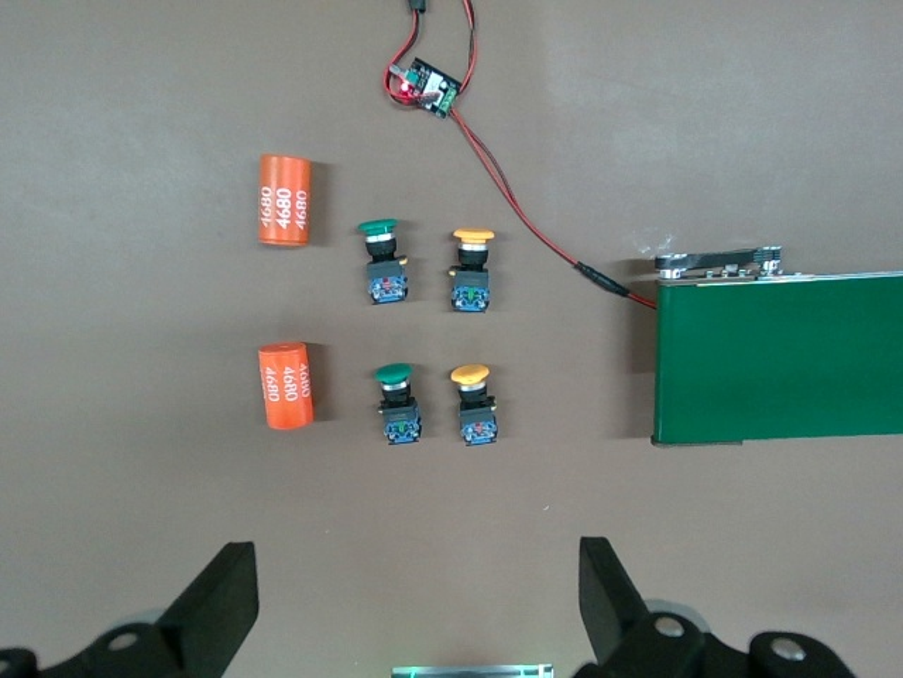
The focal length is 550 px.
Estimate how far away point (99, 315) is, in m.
0.57
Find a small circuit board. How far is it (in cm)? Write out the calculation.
Location: (428, 85)
Edge pixels: (404, 74), (453, 102)
Size in pixels = sqrt((453 - 404)**2 + (102 - 74)**2) = 56 px
Actual size ~ 5.1 cm
Depth = focal length * actual size / size in pixels = 550 * 5.1 / 56 = 50.1 cm
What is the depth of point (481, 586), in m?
0.63
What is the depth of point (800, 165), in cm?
51.8
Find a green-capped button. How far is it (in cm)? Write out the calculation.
Location: (392, 373)
Edge pixels: (376, 376), (411, 371)
Size in pixels = sqrt((411 - 376)**2 + (376 - 371)**2) = 35 px
Actual size ~ 3.5 cm
Depth = focal length * actual size / size in pixels = 550 * 3.5 / 35 = 55.0 cm
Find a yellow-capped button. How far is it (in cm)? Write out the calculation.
Location: (469, 375)
Edge pixels: (450, 375), (487, 375)
Size in pixels = 487 - 450 = 37 px
Actual size ~ 3.7 cm
Depth = focal length * actual size / size in pixels = 550 * 3.7 / 37 = 55.0 cm
